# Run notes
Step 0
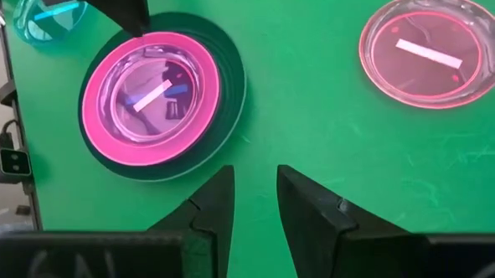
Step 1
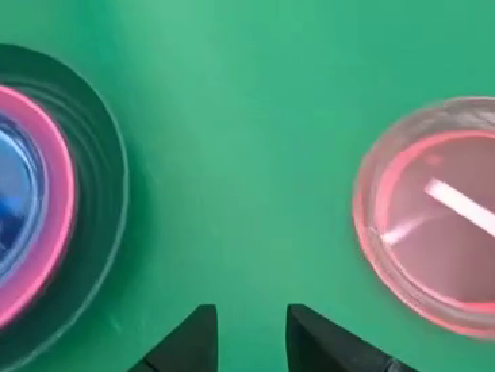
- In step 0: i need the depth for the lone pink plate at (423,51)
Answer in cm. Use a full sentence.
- The lone pink plate at (423,51) lies at roughly 33.6 centimetres from the camera.
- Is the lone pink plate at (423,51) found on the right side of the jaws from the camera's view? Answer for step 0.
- Yes.
